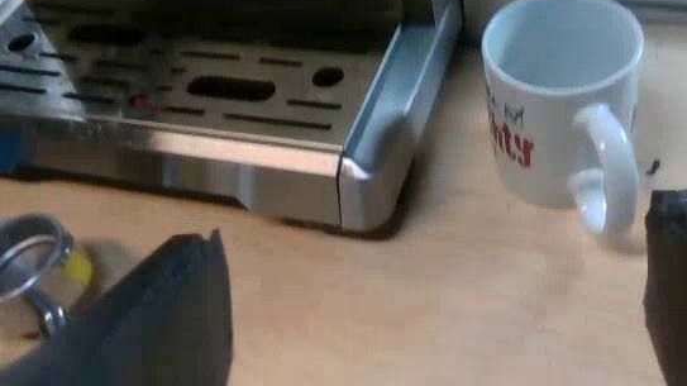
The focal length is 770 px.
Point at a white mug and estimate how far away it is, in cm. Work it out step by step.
Location: (557, 101)
Endpoints: (487, 111), (634, 117)
Apparent size = √((634 - 487)² + (117 - 111)²) = 147 px
Real size ≈ 7.6 cm
Depth = focal length × real size / apparent size = 770 × 7.6 / 147 = 39.8 cm
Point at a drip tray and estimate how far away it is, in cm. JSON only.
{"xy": [190, 82], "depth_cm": 46.8}
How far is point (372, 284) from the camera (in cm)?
41.5
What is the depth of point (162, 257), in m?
0.09
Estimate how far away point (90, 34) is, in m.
0.52
